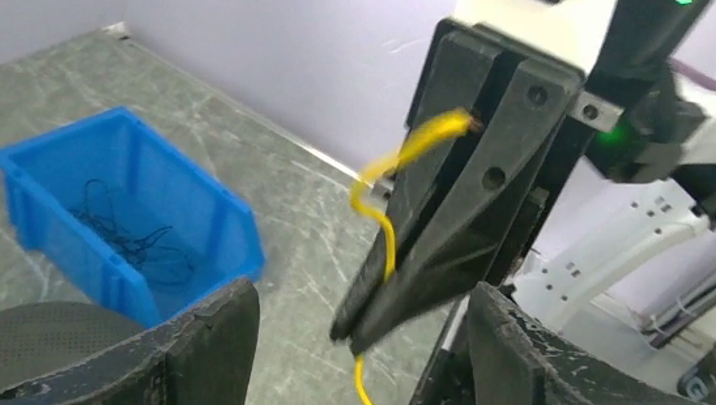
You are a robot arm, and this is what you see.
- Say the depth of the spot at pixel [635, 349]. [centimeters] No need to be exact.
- ~82 cm
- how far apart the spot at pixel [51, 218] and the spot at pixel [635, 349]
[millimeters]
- ~784 mm
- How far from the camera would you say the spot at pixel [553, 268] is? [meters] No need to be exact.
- ~0.57 m
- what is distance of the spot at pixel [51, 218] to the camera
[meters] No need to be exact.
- ~0.55 m
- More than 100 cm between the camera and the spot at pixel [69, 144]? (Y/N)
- N
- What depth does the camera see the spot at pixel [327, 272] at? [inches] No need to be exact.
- ~29 in
